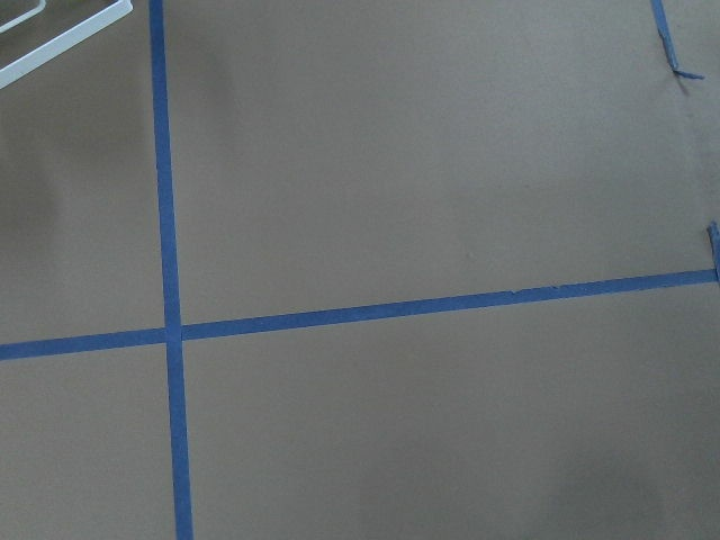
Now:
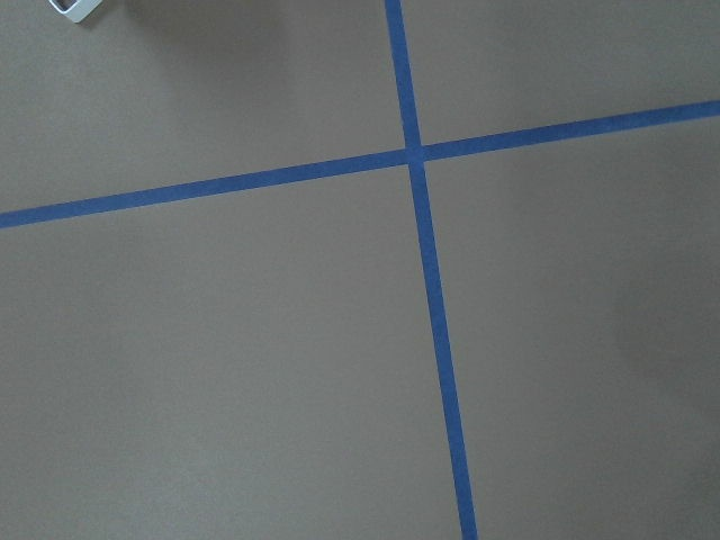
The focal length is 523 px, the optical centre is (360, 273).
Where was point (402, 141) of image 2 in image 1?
[161, 320]
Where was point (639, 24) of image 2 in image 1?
[384, 228]
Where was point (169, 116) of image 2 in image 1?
out of view
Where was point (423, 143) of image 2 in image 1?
[183, 323]
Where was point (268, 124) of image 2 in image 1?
[24, 296]
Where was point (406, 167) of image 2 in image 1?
[164, 345]
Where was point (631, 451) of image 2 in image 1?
out of view
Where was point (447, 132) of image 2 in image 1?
[206, 313]
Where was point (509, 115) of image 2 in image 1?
[266, 301]
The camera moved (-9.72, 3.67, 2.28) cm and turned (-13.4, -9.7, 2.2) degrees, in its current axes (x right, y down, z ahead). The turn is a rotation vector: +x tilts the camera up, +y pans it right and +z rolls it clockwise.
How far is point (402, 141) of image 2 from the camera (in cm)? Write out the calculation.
In image 1: (161, 320)
Lens distortion: small
With the camera's turn undone = (161, 320) rotated by (13.4, 9.7, -2.2) degrees = (256, 203)
Parallax in x = 256 − 402 = -146 px
Pixels from centre = 256 − 360 = -104 px
Depth = (focal length × move right − pixels from centre × move ahead) / parallax = (523 × (-9.72) − (-104) × 2.28) / (-146) = (-5083.56 − (-237.12)) / (-146) = -4846.44 / (-146) = 33.2 cm
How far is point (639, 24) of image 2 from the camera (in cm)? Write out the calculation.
In image 1: (384, 228)
Lens distortion: small
With the camera's turn undone = (384, 228) rotated by (13.4, 9.7, -2.2) degrees = (474, 94)
Parallax in x = 474 − 639 = -165 px
Pixels from centre = 474 − 360 = 114 px
Depth = (focal length × move right − pixels from centre × move ahead) / parallax = (523 × (-9.72) − 114 × 2.28) / (-165) = (-5083.56 − 259.92) / (-165) = -5343.48 / (-165) = 32.4 cm
